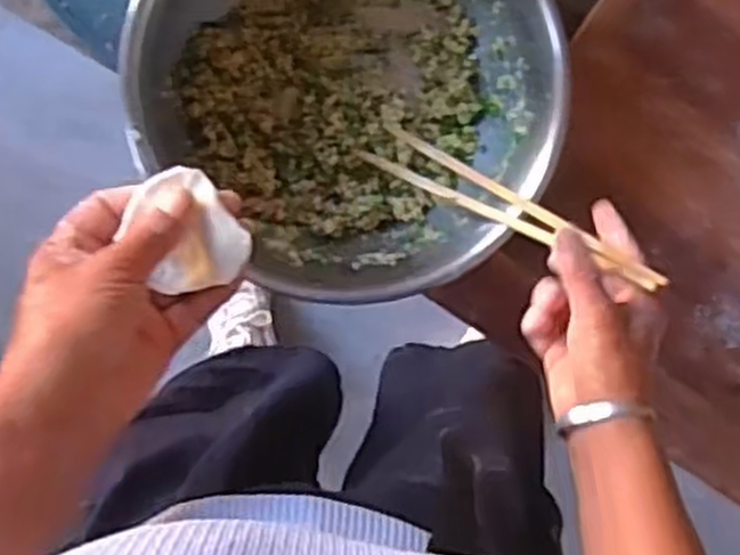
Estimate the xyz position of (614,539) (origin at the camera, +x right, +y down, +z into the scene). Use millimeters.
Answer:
(124, 131, 463)

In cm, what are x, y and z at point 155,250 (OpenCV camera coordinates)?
(-9.5, -1.4, 42.0)

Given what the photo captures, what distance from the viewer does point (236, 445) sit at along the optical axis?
50.9 centimetres

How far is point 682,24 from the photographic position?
635 millimetres

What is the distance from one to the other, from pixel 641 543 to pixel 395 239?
279 mm

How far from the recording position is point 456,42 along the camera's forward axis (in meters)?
0.647

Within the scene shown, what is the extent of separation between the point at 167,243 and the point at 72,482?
0.108m

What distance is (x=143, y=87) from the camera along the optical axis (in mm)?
557

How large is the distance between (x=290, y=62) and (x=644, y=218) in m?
0.282

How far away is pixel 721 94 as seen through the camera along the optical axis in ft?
2.124

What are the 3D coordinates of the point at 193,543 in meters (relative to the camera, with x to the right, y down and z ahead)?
(-0.048, 0.073, 0.268)

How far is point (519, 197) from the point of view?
57.2 cm

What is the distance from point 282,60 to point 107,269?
283 mm

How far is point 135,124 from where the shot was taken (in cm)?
55.5

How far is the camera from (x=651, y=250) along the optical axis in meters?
0.659

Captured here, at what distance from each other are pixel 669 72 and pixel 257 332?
67.4cm

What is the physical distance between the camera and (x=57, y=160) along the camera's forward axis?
126.6 cm
